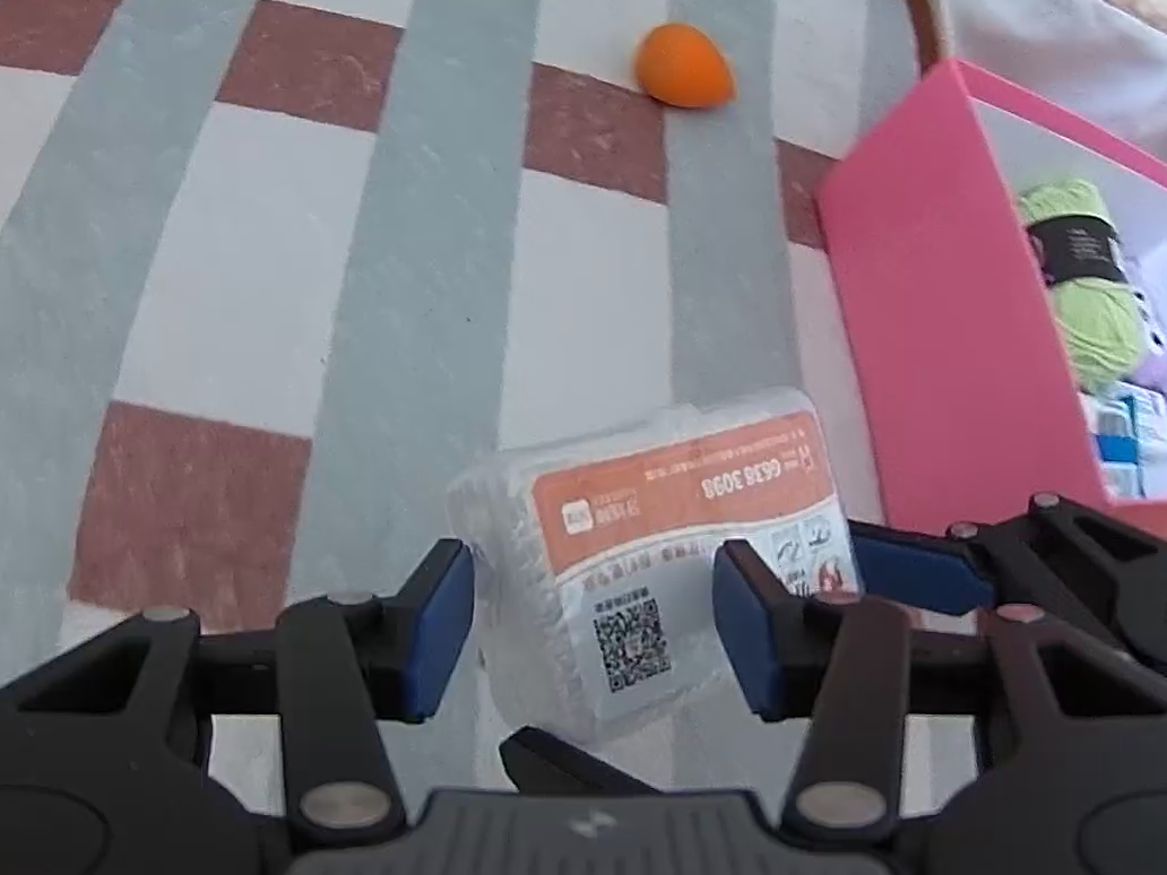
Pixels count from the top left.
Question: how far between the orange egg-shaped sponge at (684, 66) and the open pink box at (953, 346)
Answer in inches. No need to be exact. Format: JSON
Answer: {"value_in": 7}

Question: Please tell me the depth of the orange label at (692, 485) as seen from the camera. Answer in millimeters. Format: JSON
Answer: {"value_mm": 161}

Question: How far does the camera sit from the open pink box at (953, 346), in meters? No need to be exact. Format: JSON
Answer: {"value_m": 0.31}

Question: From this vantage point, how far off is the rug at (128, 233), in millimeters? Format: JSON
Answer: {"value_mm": 273}

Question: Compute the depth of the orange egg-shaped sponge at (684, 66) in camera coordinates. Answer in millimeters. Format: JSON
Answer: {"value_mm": 379}

